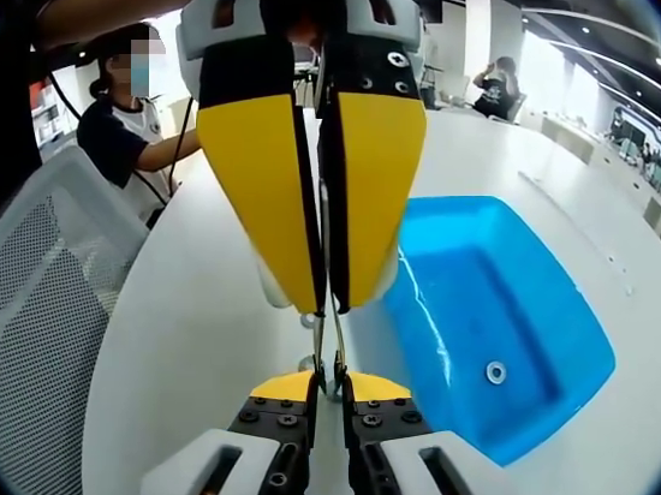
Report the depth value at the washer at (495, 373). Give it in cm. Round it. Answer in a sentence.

From where the picture was taken, the washer at (495, 373) is about 12 cm away.

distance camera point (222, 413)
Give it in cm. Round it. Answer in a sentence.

Seen from the camera, point (222, 413) lies at a depth of 11 cm.

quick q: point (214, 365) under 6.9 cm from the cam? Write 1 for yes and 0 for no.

0

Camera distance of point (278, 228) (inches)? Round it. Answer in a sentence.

Seen from the camera, point (278, 228) lies at a depth of 2 in.

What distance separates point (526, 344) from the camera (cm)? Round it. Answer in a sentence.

From the lens, point (526, 344) is about 13 cm away.

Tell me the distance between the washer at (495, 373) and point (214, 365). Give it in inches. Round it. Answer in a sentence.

The distance of the washer at (495, 373) from point (214, 365) is about 7 in.

